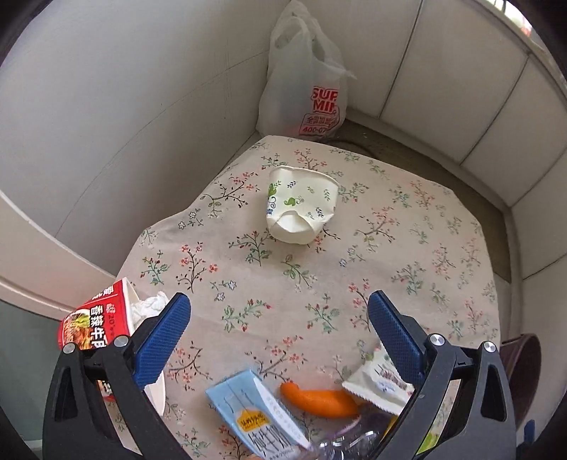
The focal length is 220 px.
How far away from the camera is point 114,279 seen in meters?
0.219

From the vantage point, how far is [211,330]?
8.09 inches

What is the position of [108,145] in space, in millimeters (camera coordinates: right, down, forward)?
(-271, -141, 245)

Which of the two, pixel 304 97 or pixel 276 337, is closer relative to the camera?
pixel 276 337

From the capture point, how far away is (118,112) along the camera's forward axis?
0.754 ft

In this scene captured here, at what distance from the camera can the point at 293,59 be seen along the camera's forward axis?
44.6cm

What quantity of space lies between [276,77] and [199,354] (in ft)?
2.192

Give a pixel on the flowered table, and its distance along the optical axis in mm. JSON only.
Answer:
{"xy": [408, 248], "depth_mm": 259}

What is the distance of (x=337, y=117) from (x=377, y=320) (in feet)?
2.305

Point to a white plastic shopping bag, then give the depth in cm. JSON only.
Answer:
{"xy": [305, 78], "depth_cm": 49.1}

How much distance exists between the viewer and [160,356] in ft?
0.230

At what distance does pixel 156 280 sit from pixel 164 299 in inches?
1.14

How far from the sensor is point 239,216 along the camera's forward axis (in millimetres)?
267

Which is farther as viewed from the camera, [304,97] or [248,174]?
[304,97]

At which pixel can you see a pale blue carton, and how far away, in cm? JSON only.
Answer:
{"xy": [255, 418], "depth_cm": 14.1}

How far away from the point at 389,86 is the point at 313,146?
1.744ft

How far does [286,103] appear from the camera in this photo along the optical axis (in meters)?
0.563

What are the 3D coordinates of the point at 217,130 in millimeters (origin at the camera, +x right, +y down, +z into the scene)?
(-164, -272, 509)

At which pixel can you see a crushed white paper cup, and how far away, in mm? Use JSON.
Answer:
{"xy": [299, 205], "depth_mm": 241}

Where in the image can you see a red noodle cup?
[96, 329]

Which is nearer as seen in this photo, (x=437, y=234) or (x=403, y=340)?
(x=403, y=340)

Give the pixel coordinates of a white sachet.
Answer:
(379, 386)

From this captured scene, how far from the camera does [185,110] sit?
1.217 ft
